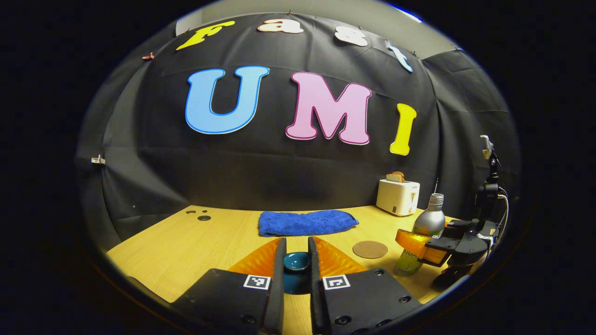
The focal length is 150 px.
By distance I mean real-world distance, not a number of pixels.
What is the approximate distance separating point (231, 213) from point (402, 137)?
3.035ft

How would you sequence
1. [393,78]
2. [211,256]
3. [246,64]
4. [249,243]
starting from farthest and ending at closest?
[393,78] → [246,64] → [249,243] → [211,256]

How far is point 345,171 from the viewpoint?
0.61 meters

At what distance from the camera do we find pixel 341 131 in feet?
1.83

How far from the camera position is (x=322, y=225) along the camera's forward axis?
43.9 cm

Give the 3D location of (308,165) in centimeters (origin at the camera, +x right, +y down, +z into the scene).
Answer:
(4.4, -1.7, 57.0)

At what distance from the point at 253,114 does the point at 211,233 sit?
468mm

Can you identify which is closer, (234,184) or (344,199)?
(234,184)

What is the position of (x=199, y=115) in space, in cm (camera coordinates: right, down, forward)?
(-35.1, -21.9, 41.1)

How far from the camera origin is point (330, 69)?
0.50m

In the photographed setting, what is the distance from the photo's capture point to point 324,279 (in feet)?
0.20

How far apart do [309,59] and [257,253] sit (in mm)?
731

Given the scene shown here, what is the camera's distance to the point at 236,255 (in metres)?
0.27

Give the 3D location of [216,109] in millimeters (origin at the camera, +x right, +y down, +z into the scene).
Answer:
(-287, -243, 428)

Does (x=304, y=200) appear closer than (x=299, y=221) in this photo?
No

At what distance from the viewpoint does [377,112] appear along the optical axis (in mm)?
580

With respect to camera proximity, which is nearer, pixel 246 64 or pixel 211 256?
pixel 211 256

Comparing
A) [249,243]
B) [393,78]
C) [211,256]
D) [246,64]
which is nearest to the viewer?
[211,256]

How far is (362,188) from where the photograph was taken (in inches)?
25.52

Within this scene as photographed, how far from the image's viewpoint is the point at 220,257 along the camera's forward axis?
246 mm

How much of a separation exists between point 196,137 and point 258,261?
538mm

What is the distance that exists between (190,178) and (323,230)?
54.9 centimetres

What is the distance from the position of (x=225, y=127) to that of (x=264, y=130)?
0.14 m
